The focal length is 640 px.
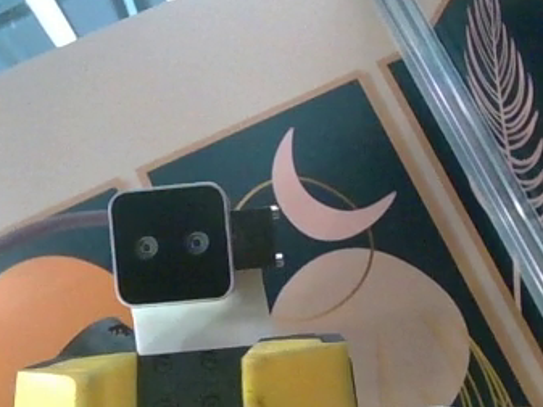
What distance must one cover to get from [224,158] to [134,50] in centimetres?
18.9

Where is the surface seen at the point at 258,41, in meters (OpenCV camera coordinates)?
(-0.017, -0.216, 0.867)

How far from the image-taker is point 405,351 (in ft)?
2.588

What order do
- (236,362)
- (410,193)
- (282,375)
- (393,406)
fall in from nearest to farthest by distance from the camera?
(282,375)
(236,362)
(393,406)
(410,193)

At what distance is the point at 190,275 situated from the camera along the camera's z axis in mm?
224

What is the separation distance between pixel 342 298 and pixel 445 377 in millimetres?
161

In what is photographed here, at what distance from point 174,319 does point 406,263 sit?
0.624 m

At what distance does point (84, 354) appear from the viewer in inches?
11.29

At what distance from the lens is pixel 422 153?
2.768 ft

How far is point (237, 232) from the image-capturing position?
0.231m

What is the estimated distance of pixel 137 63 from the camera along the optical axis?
851 millimetres

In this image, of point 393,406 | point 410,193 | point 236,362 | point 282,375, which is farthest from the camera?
point 410,193

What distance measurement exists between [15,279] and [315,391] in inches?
28.64

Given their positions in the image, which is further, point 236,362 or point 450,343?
point 450,343

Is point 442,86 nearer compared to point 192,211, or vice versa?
point 192,211

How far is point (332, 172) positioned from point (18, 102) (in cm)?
41.9

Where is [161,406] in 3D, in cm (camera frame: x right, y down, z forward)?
(-3.6, 6.7, 20.6)

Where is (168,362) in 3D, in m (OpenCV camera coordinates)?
(-0.035, 0.054, 0.212)

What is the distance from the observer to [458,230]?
82.2 cm

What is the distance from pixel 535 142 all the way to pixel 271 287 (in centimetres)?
35.4

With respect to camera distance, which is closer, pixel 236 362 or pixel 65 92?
pixel 236 362

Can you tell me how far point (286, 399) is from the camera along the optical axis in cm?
13.7

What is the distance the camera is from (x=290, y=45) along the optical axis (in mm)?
868
